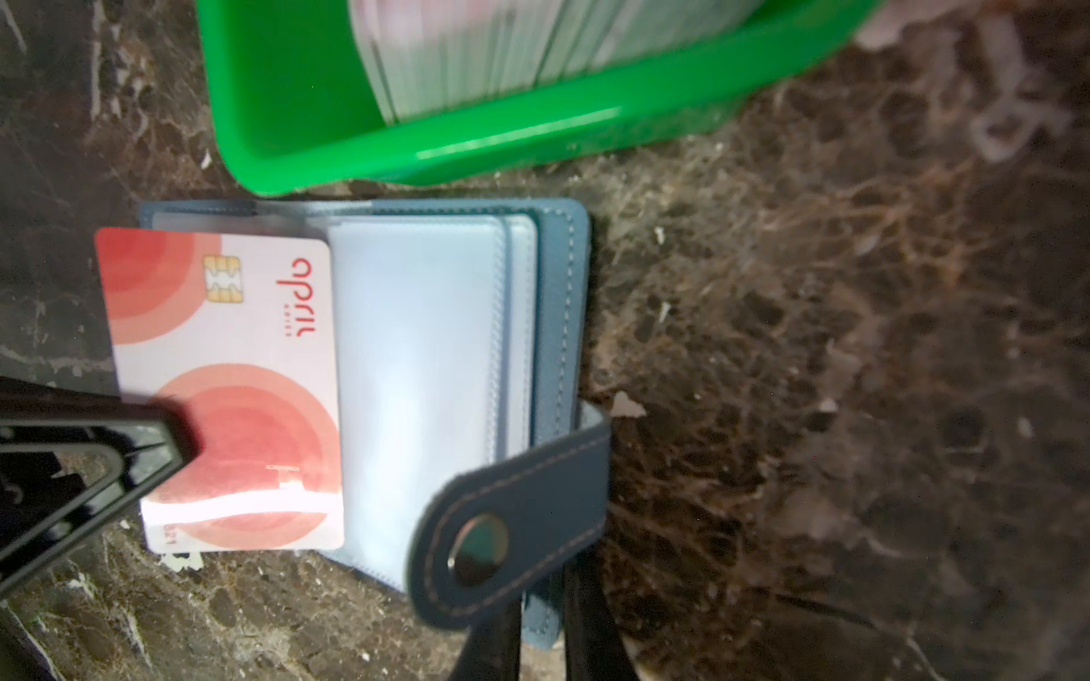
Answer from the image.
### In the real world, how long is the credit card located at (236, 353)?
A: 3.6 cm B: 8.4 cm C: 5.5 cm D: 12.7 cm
B

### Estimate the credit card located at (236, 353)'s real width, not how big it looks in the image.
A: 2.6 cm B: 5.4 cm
B

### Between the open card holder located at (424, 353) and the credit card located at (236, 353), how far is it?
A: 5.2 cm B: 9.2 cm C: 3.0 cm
A

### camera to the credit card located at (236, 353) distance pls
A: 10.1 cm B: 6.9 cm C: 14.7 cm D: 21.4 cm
A

